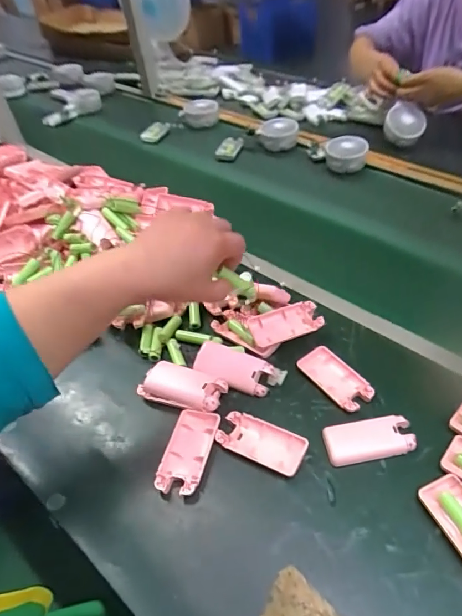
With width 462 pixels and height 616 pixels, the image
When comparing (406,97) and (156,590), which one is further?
(406,97)

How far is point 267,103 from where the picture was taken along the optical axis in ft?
3.88

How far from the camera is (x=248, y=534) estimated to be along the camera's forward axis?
36.7 cm

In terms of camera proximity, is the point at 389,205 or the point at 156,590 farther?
the point at 389,205

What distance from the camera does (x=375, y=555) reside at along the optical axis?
1.089ft

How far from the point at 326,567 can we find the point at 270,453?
121 mm

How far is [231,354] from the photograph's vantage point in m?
0.50

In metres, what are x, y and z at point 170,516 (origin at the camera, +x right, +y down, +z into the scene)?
(-0.058, 0.209, 0.393)

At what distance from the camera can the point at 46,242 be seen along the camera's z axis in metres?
0.71

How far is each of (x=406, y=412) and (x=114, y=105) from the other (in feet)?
4.56

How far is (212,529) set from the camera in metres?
0.38

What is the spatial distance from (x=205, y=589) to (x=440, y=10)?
3.945ft

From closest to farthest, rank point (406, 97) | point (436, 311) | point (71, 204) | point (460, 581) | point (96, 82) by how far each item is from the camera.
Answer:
point (460, 581), point (436, 311), point (71, 204), point (406, 97), point (96, 82)

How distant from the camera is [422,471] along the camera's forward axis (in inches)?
15.03

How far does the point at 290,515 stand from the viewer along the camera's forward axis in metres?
0.37

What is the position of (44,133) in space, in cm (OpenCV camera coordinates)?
(-51.9, -47.9, 132.0)

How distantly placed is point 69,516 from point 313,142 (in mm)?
880

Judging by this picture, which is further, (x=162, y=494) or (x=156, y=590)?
(x=162, y=494)

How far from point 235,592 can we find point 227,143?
0.93m

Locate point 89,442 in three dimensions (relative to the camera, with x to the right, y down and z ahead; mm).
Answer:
(-156, 155, 468)

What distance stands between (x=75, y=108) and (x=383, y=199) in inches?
39.12

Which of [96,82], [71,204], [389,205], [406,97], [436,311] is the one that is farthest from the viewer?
[96,82]

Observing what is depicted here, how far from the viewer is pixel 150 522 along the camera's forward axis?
0.39 m
